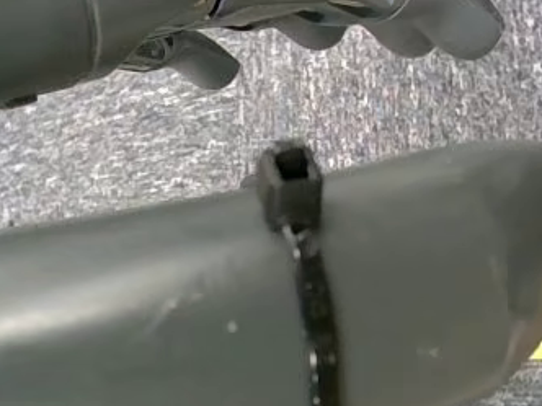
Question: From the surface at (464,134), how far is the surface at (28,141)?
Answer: 64.6 cm

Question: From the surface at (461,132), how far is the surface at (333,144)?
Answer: 13.7 cm

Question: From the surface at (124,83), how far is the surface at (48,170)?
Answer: 17.4 cm

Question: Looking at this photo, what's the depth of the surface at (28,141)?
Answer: 101.6 cm

